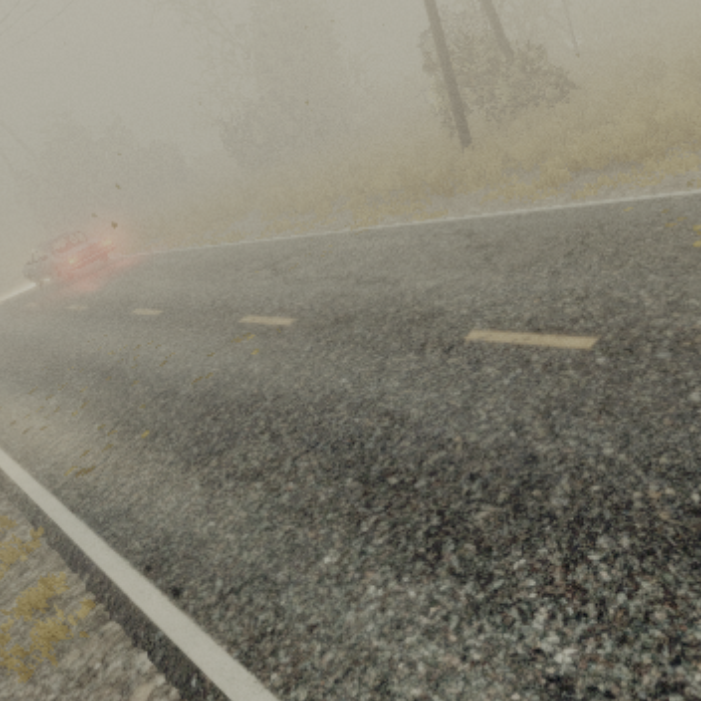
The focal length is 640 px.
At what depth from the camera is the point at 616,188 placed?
9257 mm

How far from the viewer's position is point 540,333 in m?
5.86

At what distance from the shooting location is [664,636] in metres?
2.95

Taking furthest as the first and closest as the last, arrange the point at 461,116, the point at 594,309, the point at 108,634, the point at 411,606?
the point at 461,116 > the point at 594,309 > the point at 108,634 > the point at 411,606

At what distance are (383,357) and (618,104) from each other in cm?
1002

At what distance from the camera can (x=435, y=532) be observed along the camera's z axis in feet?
14.2

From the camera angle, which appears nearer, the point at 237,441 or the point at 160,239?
the point at 237,441

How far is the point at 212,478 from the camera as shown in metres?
6.46

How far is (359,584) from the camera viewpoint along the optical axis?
14.0 feet

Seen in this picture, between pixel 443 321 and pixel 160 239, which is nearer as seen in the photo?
pixel 443 321

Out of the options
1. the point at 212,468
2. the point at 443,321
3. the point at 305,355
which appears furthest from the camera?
the point at 305,355

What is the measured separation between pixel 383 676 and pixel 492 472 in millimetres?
1535

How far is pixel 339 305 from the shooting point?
909cm

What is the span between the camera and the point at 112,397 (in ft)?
32.9

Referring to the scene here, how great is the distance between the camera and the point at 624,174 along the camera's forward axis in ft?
30.4

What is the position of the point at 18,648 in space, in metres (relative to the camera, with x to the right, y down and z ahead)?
(-2.60, 2.37, 5.66)

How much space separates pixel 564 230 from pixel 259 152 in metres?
26.6

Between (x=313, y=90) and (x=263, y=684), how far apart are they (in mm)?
28930

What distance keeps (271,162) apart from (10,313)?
15100 millimetres

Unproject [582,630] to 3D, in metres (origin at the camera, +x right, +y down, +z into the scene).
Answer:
(1.20, 1.44, 3.20)

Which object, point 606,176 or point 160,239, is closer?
point 606,176

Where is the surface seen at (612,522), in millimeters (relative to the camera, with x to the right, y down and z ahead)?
(1561, 1020, 3636)
